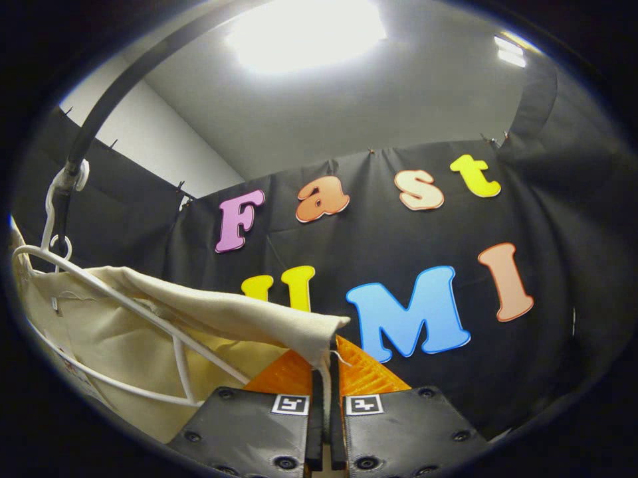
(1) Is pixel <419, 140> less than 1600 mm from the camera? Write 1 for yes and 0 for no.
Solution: 0
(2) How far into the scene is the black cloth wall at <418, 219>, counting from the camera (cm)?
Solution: 68.1 cm
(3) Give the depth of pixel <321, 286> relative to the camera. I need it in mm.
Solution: 670 mm
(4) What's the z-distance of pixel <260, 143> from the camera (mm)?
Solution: 2203 mm
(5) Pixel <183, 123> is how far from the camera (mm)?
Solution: 1781 mm
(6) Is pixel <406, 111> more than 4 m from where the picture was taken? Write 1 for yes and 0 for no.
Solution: 0
